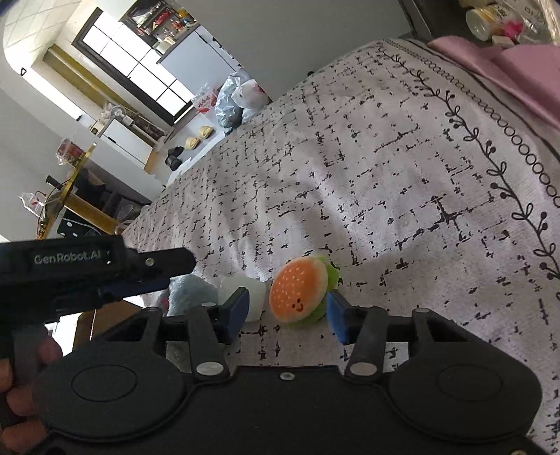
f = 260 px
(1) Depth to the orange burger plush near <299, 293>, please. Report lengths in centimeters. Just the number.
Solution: 18.5
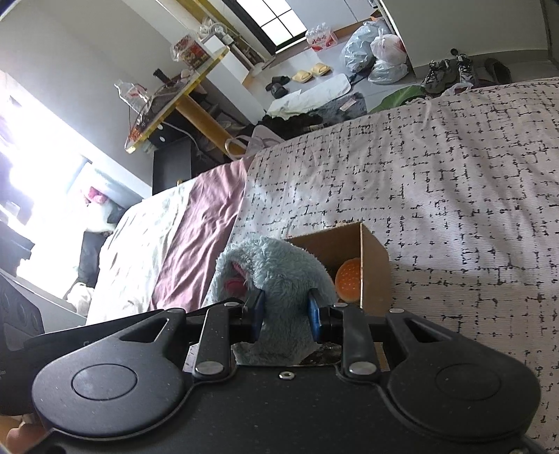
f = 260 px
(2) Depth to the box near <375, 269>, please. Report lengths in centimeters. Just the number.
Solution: 25.1
